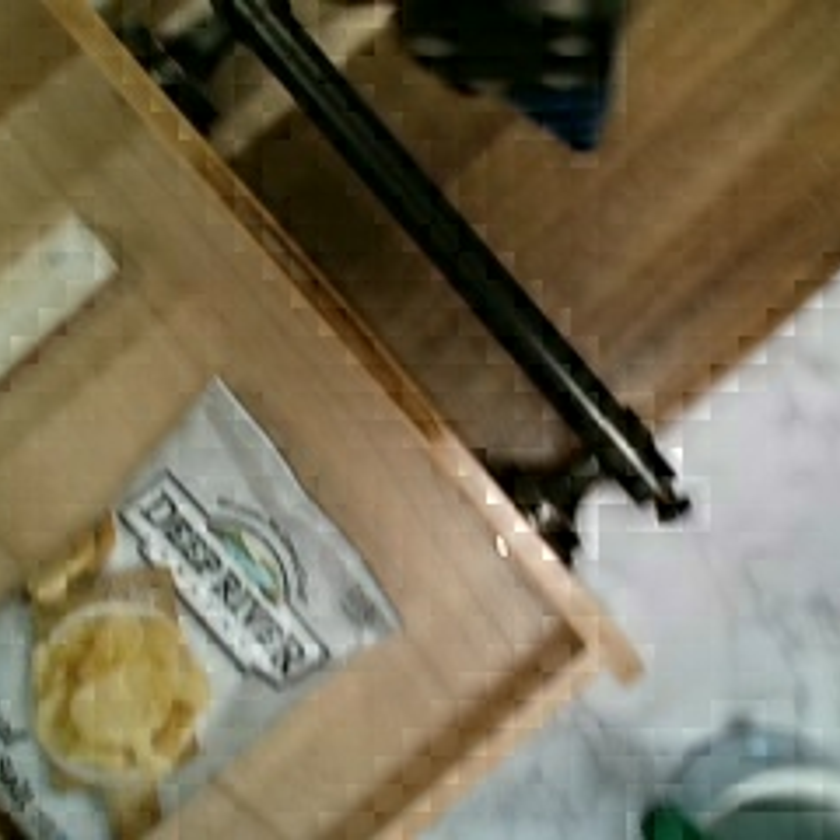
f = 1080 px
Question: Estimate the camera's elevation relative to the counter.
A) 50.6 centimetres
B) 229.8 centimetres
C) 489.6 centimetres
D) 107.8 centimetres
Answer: A)

